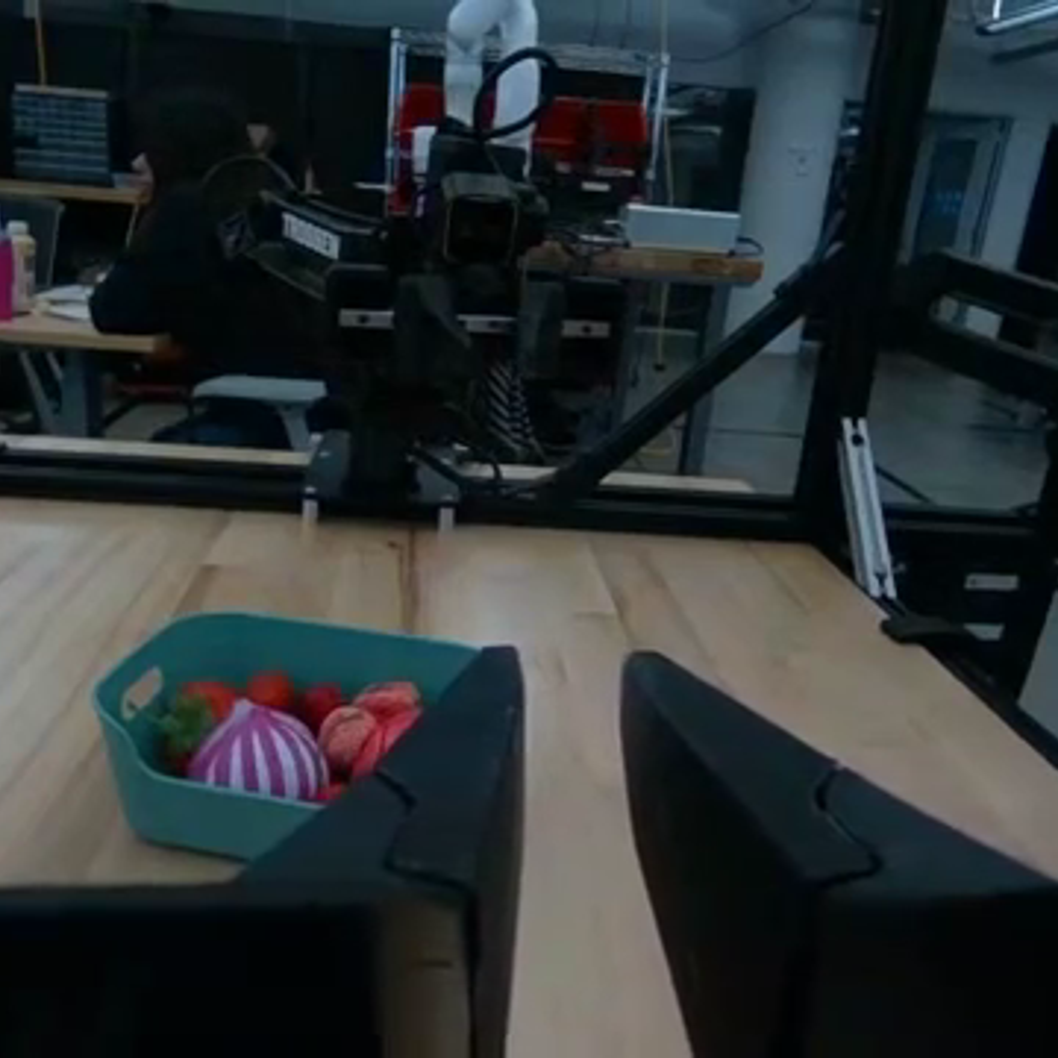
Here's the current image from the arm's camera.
Set the gripper width for the purple striped ball at x=257, y=759: how wide is it? (Unit: centimeters) Round it.
=> 5
The purple striped ball at x=257, y=759 is how far from the camera? (Unit: centimeters) Round it.
=> 37
